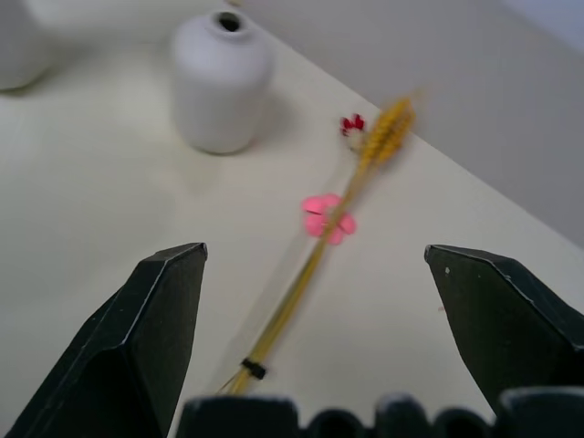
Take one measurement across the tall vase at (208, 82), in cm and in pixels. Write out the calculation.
Physical span ~ 7.0 cm
Endpoints: (172, 82), (269, 82)
Span in the image = 269 - 172 = 97 px
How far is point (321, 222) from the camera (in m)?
0.299
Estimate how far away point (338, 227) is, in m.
0.300
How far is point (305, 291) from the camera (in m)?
0.267
